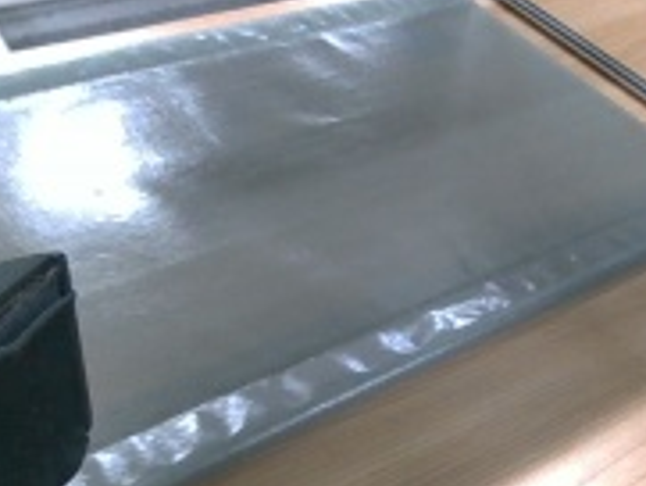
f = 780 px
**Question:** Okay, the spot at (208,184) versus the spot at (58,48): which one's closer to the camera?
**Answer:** Closer: the spot at (208,184)

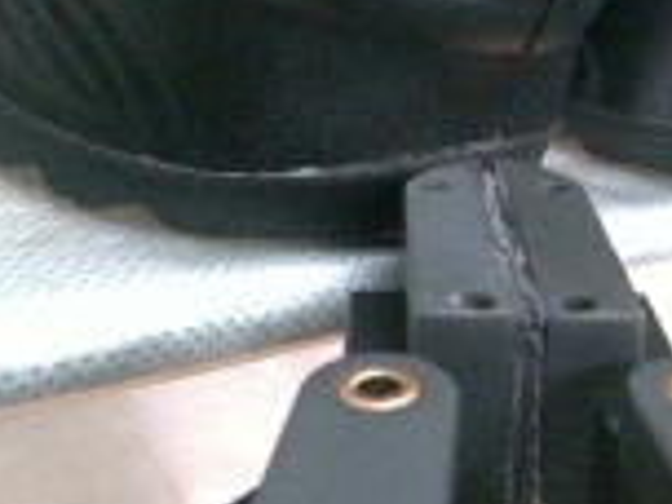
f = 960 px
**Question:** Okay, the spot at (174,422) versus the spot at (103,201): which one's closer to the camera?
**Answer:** Closer: the spot at (103,201)

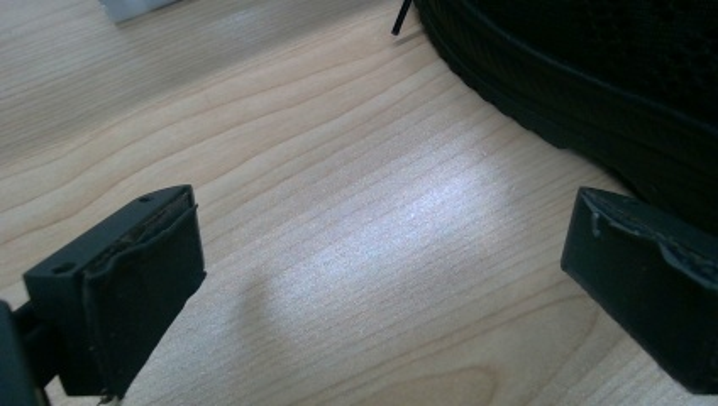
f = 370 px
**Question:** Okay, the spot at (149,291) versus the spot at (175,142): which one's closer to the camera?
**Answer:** Closer: the spot at (149,291)

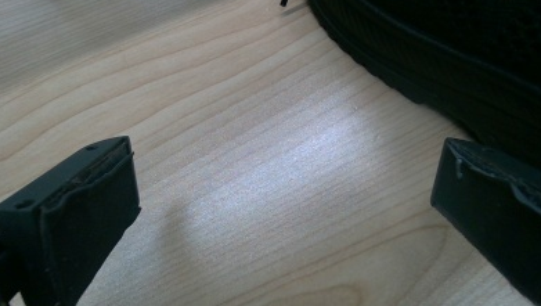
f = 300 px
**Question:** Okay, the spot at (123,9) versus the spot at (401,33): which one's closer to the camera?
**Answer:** Closer: the spot at (401,33)

